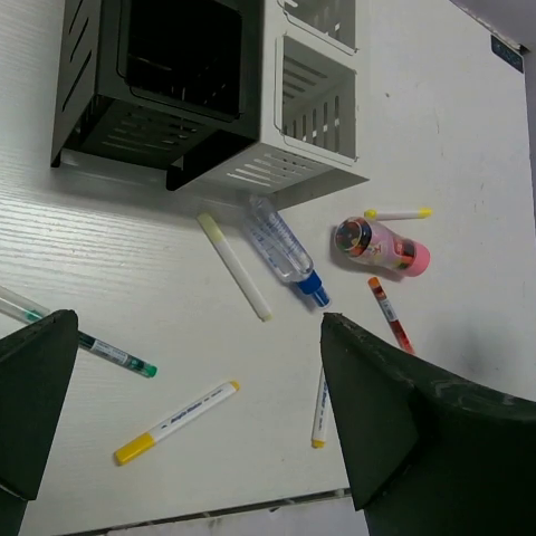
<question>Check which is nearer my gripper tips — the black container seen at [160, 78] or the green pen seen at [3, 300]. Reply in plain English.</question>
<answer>Looks like the green pen.</answer>
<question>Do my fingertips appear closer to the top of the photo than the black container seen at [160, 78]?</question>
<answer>No.</answer>
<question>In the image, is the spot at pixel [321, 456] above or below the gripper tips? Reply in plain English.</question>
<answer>The spot at pixel [321, 456] appears below the gripper tips in the image.</answer>
